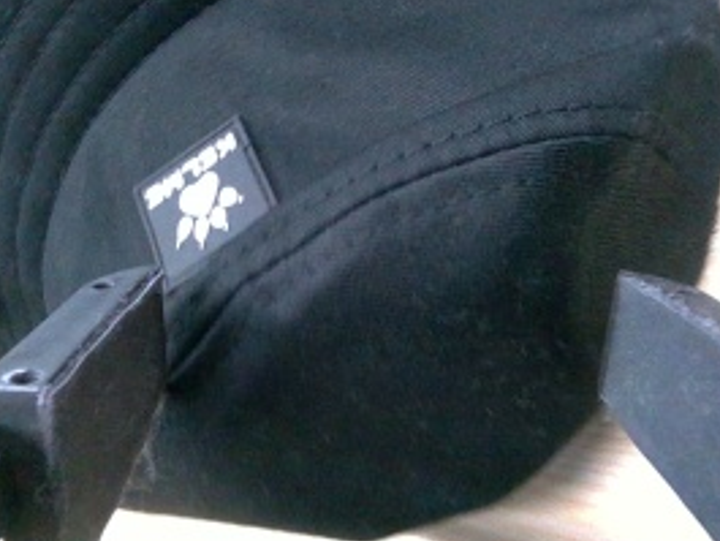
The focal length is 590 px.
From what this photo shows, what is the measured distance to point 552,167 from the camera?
0.10 m

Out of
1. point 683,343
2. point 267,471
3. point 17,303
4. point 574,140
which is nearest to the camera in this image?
point 683,343

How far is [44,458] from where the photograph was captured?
0.06 m

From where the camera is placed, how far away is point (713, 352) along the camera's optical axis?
7.5cm

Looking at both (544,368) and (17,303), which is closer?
(544,368)

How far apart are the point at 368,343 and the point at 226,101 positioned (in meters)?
0.06

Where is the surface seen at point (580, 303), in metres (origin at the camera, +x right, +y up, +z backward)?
(0.041, -0.006, -0.112)

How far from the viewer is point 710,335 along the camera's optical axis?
0.07 meters

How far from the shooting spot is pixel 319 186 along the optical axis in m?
0.11

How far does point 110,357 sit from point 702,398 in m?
0.08

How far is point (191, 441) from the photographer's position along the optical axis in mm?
128

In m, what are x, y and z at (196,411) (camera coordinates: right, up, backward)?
(-0.035, -0.030, -0.124)

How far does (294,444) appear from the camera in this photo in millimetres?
125

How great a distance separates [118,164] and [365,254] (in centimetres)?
7.3

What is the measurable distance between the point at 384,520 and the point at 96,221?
100 mm

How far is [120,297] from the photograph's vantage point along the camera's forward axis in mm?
84

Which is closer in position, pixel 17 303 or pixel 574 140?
pixel 574 140

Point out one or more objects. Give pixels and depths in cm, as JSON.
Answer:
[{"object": "small paw label", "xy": [205, 202], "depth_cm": 12.4}]
